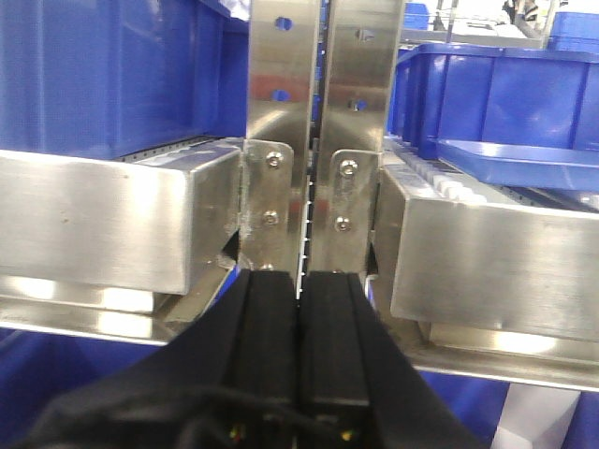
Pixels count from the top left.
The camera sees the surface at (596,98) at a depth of 678 millimeters.
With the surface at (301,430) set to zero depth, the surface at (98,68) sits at 285 millimeters.
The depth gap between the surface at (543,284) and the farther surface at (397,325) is 63 millimeters.
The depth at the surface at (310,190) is 354 millimeters.
